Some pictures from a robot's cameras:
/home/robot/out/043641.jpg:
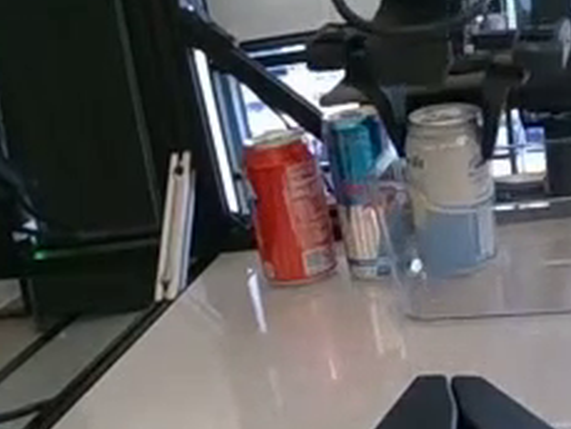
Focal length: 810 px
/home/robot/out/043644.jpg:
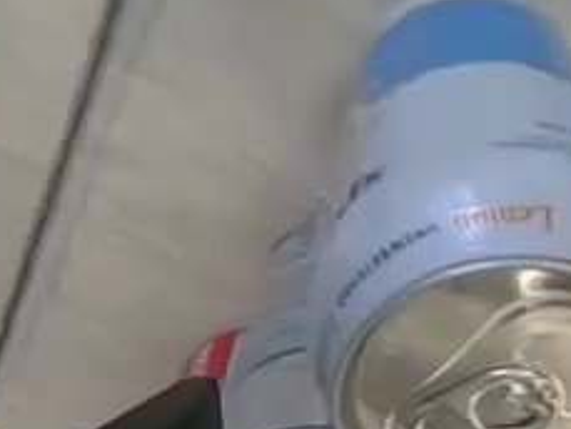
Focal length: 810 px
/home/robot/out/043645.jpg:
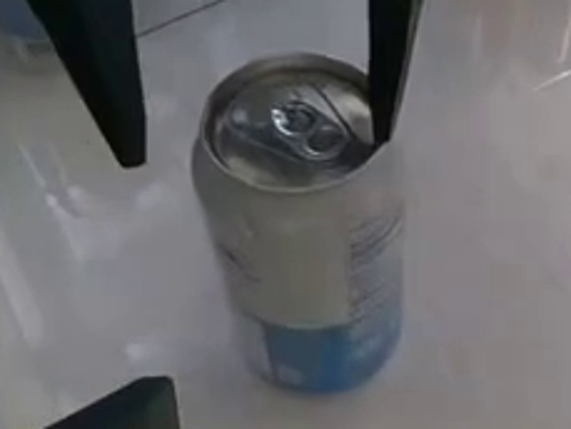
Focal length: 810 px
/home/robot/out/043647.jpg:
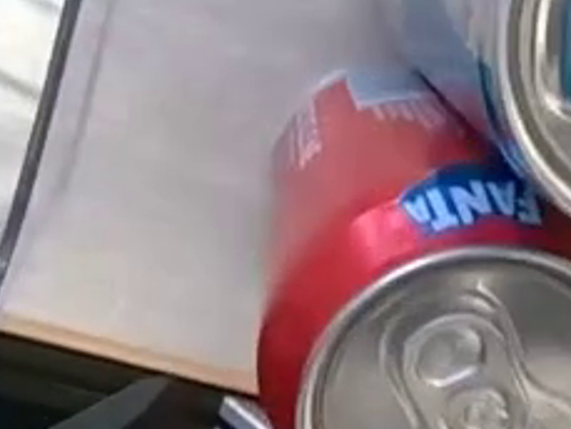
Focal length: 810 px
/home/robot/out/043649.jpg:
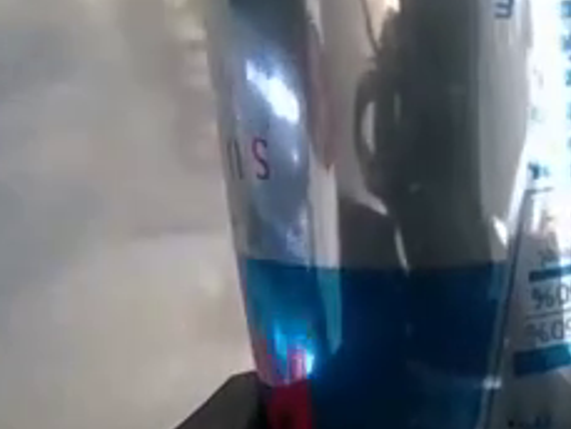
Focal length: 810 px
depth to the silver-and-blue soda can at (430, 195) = 0.073 m.
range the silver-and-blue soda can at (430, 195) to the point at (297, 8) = 0.021 m.
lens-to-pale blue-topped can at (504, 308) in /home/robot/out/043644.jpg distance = 0.113 m.
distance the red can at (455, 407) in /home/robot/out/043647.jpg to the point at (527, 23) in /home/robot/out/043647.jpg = 0.058 m.
